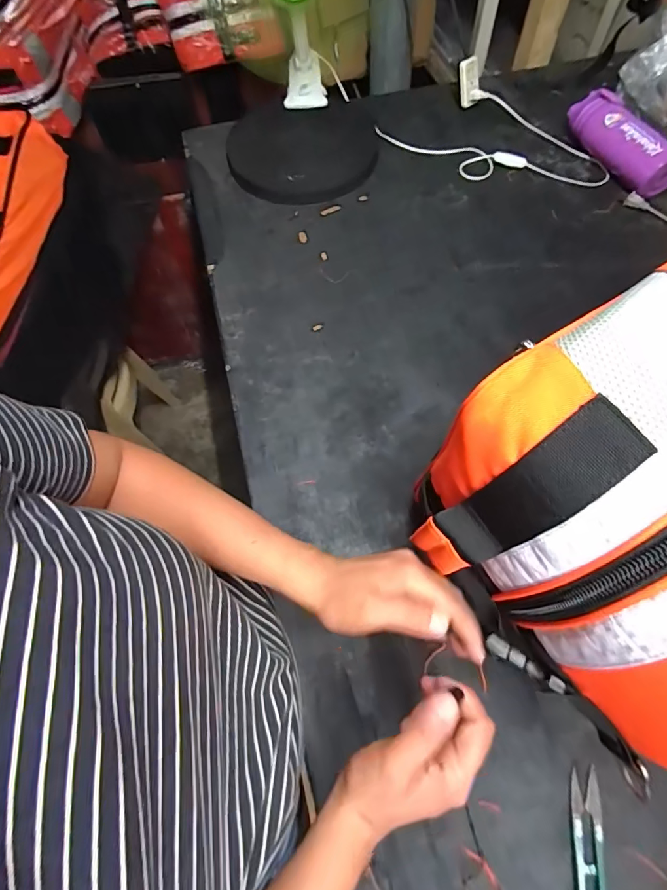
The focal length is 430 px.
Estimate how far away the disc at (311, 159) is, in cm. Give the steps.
Opposite edges: (226, 153), (378, 153)
Actual size ≈ 28.8 cm
Size in the image = 378 - 226 = 152 px
Distance from the camera = focal length × actual size / size in the image = 430 × 28.8 / 152 = 81.5 cm
